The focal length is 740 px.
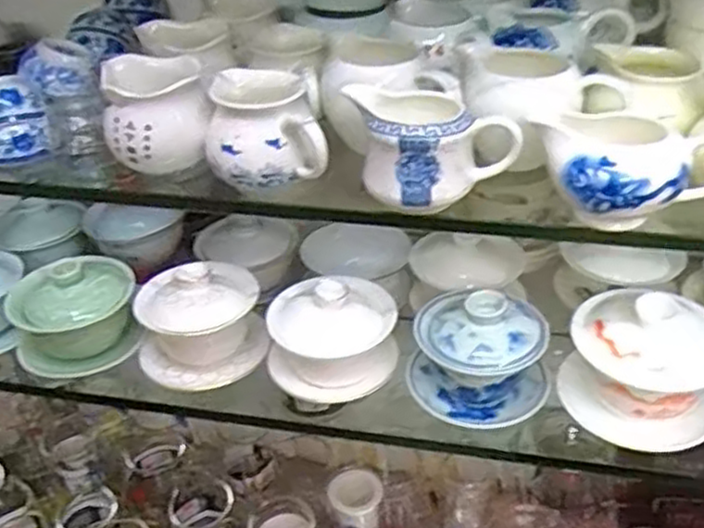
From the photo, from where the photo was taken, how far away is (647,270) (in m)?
0.582

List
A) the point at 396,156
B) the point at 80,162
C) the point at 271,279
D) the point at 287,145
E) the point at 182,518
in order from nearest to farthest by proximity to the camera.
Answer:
the point at 396,156
the point at 287,145
the point at 80,162
the point at 271,279
the point at 182,518

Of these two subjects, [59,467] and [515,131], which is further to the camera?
[59,467]

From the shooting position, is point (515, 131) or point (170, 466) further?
point (170, 466)

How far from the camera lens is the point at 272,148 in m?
0.471

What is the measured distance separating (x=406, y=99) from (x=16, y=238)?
0.406 m

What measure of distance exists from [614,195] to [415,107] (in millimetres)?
141

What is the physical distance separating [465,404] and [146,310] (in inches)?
9.70

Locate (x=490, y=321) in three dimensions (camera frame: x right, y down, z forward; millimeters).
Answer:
(96, 40, 512)

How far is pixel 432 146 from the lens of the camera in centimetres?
42.2

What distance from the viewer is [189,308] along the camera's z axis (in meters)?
0.552

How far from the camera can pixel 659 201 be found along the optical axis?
1.318 feet

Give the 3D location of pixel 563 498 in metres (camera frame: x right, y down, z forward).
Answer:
(0.255, 0.283, 0.887)

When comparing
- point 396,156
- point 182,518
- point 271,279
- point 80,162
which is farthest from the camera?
point 182,518

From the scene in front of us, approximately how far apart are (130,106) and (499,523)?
23.48 inches

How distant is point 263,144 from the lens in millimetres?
469

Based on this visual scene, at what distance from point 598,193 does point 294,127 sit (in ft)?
0.612

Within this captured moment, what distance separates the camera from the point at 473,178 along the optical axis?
0.447m

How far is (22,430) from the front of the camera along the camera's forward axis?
964 mm

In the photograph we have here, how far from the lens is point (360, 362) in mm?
556

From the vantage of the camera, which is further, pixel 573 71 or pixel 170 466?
pixel 170 466

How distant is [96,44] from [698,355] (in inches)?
20.73

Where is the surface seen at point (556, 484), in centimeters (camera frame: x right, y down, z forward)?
(24.8, 26.7, 89.4)
